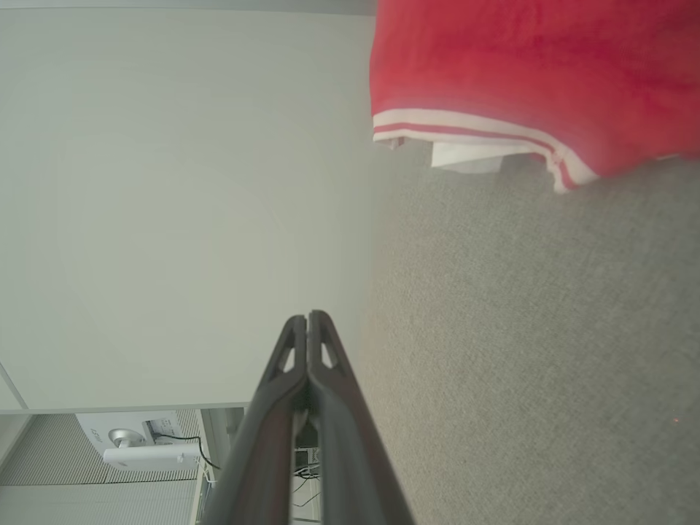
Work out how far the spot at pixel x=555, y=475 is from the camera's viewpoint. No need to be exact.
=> 166 millimetres.
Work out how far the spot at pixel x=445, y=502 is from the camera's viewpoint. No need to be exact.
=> 257 millimetres.
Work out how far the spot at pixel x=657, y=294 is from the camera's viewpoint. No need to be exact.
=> 125 millimetres.
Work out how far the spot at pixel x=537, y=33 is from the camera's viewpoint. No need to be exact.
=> 131 millimetres.
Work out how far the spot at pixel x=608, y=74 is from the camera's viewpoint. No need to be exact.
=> 124 millimetres.
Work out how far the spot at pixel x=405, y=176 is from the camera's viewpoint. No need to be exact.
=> 332 millimetres.
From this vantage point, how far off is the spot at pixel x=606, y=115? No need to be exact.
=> 129 millimetres.
